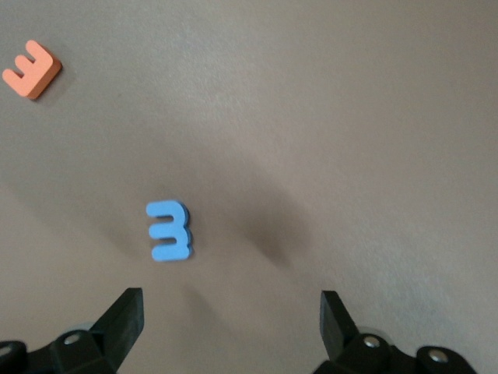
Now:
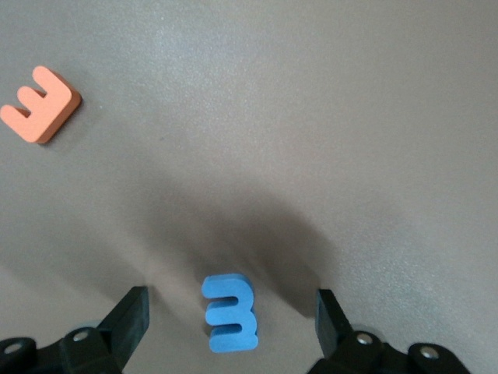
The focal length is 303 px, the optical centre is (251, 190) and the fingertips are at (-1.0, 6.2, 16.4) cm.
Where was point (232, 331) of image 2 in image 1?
[169, 243]
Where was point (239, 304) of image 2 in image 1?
[175, 222]
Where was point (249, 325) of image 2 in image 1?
[182, 239]
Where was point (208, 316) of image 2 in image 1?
[150, 231]
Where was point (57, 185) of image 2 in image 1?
[43, 130]
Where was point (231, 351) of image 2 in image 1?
[169, 260]
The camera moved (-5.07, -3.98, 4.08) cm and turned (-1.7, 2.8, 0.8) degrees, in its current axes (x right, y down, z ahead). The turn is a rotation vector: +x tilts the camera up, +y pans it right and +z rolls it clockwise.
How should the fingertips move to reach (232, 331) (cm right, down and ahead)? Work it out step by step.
In image 1: (169, 243)
Lens distortion: small
Corrected for the turn = (169, 243) rotated by (1.7, -2.8, -0.8) degrees = (154, 236)
Parallax in y = 236 - 331 = -95 px
Pixels from centre = 236 - 190 = 46 px
Depth = (focal length * move down - pixels from centre * move ahead) / parallax = (303 * (-3.98) - 46 * 4.08) / (-95) = (-1205.94 - 187.68) / (-95) = -1393.62 / (-95) = 14.7 cm
Right of the camera = (x - centre x) * depth / focal length = (232 - 251) * 14.7 / 303 = -0.9 cm
Down from the camera = (y - centre y) * depth / focal length = (331 - 190) * 14.7 / 303 = 6.8 cm
From the fingertips = (right, down, depth) - fingertips = (-0.9, 6.8, 14.7) - (-1.0, 6.2, 16.4) = (0.1, 0.6, -1.7) cm
Between the fingers? yes
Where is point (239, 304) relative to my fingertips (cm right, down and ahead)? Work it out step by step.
In image 1: (175, 222)
Lens distortion: small
Corrected for the turn = (175, 222) rotated by (1.7, -2.8, -0.8) degrees = (160, 214)
Parallax in y = 214 - 304 = -90 px
Pixels from centre = 214 - 190 = 24 px
Depth = (focal length * move down - pixels from centre * move ahead) / parallax = (303 * (-3.98) - 24 * 4.08) / (-90) = (-1205.94 - 97.92) / (-90) = -1303.86 / (-90) = 14.5 cm
Right of the camera = (x - centre x) * depth / focal length = (239 - 251) * 14.5 / 303 = -0.6 cm
Down from the camera = (y - centre y) * depth / focal length = (304 - 190) * 14.5 / 303 = 5.5 cm
From the fingertips = (right, down, depth) - fingertips = (-0.6, 5.5, 14.5) - (-1.0, 6.2, 16.4) = (0.4, -0.7, -1.9) cm
Between the fingers? yes
